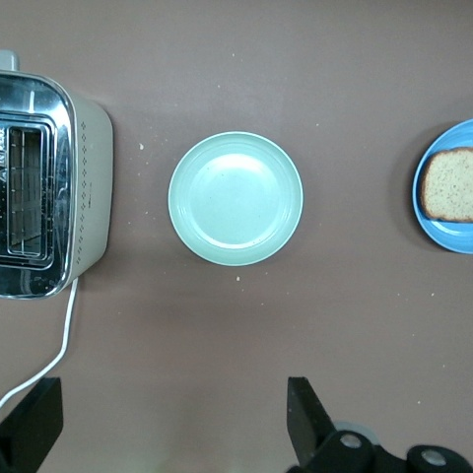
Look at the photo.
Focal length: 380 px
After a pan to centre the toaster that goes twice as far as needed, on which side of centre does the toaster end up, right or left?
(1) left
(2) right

2

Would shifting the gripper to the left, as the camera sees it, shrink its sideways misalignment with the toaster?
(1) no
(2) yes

2

